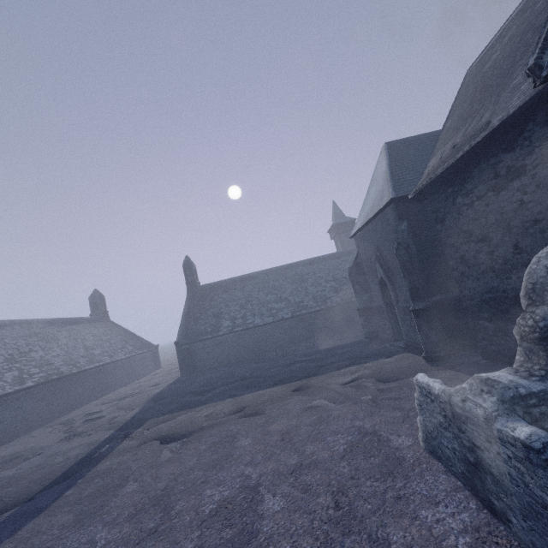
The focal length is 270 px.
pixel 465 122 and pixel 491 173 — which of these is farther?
pixel 465 122

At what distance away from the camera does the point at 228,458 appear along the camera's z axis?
7.89 meters

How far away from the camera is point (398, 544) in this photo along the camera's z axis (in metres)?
4.04

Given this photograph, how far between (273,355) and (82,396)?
56.2ft

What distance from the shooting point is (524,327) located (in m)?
4.26

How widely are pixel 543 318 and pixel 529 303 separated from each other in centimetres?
50

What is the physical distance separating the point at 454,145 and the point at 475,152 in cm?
114

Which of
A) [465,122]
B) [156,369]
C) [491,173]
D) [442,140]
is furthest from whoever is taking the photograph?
[156,369]

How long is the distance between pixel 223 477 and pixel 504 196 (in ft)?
36.1

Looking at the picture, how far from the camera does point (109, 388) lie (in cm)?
2762

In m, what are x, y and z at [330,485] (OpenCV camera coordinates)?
(1.17, 4.37, 5.65)

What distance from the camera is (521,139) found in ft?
23.5

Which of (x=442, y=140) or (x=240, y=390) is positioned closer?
(x=442, y=140)

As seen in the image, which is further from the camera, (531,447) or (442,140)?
(442,140)

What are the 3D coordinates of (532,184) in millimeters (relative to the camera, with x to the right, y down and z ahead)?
(6757, -2342, 7172)

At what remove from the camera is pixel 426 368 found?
11172mm

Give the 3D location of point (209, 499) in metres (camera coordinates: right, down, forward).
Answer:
(-1.47, 5.12, 6.22)

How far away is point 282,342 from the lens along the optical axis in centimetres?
2686

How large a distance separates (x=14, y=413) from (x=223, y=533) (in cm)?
2104

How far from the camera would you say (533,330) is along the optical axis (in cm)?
406

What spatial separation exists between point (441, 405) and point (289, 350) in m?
18.9

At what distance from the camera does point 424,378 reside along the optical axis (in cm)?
563

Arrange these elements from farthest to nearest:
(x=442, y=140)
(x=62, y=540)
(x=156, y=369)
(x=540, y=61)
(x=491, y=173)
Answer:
(x=156, y=369) > (x=442, y=140) > (x=491, y=173) > (x=62, y=540) > (x=540, y=61)
